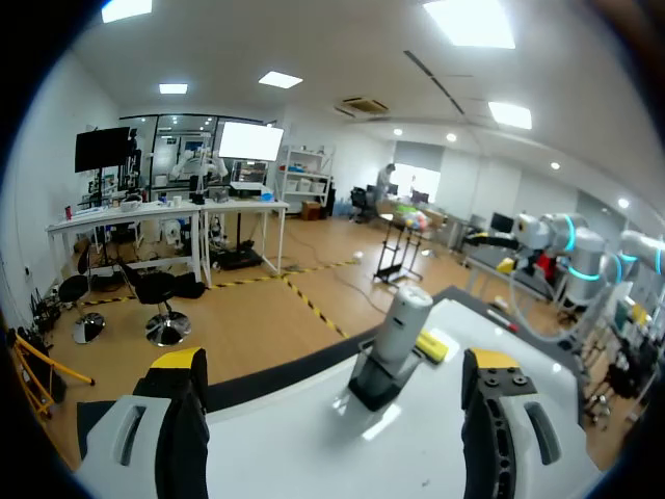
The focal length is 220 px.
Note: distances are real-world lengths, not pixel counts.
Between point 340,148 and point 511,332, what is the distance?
17.314 feet

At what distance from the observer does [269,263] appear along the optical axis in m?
2.322

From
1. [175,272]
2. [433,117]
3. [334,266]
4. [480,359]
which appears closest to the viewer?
[480,359]

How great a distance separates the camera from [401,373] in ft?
0.837

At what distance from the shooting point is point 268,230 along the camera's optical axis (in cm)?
355.7

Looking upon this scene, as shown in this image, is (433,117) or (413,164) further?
(413,164)

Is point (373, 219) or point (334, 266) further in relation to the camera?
point (373, 219)

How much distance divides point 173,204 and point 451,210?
16.836 ft

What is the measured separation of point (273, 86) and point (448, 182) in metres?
4.244

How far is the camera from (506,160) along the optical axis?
3.344 m

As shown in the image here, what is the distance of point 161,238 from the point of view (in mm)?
2436

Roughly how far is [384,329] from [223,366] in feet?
4.029

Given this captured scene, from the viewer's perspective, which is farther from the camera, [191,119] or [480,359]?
[191,119]

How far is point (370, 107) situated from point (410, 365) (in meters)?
4.555

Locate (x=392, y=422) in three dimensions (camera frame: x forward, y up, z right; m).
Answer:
(0.261, -0.254, 0.084)

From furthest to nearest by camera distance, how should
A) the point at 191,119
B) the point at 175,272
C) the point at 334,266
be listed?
the point at 191,119 > the point at 334,266 > the point at 175,272

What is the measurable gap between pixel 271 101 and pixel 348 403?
5.212m

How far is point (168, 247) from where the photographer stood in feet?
7.316

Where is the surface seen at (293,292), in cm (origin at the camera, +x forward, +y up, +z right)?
(199.1, -32.6, -40.8)

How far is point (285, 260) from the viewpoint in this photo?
2.595 m

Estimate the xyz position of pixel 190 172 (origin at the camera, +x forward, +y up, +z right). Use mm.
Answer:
(2826, 1400, -2410)

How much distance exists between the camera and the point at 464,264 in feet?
12.677

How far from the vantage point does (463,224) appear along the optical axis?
415.9cm
